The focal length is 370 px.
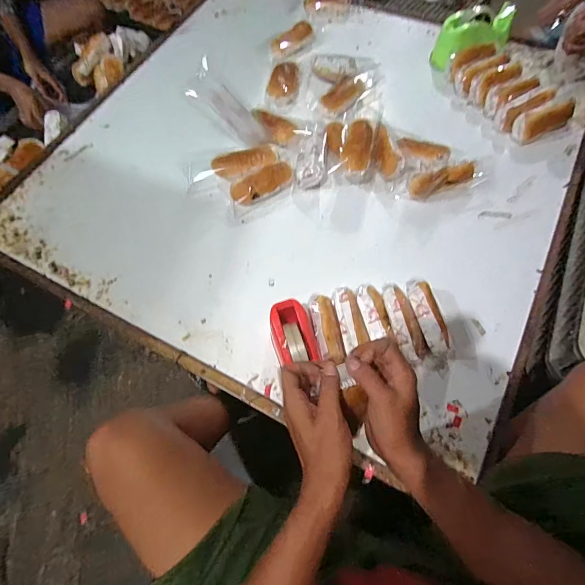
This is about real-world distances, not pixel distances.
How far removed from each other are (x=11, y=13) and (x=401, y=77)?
118.9cm

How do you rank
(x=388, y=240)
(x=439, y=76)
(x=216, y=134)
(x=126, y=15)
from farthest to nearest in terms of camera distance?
(x=126, y=15) > (x=439, y=76) > (x=216, y=134) > (x=388, y=240)

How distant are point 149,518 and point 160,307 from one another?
41.2 cm

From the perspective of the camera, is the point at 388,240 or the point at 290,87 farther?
the point at 290,87

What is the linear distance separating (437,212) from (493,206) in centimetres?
12.3

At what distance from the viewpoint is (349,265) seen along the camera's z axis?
31.00 inches

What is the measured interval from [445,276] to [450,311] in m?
0.076

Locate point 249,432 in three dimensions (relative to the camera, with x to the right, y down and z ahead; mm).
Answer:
(-98, 320, 844)

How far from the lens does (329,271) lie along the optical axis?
2.596 ft

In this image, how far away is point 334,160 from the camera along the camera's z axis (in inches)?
34.72

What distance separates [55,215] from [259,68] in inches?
26.28

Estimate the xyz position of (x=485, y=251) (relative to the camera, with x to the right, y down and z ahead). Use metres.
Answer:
(0.409, -0.088, 0.784)

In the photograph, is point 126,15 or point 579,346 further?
point 126,15

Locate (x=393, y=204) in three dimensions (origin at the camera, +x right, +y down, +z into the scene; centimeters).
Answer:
(23.1, -20.1, 84.0)

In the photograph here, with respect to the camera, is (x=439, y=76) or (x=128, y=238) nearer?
(x=128, y=238)

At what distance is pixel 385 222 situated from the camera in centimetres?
81.9

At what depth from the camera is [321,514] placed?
13.78 inches

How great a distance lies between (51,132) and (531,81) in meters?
1.330

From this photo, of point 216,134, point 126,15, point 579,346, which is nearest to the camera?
point 579,346

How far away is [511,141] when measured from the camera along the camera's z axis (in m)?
0.888

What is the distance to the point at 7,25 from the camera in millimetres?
1107

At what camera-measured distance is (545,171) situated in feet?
2.842

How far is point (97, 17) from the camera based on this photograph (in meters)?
1.320
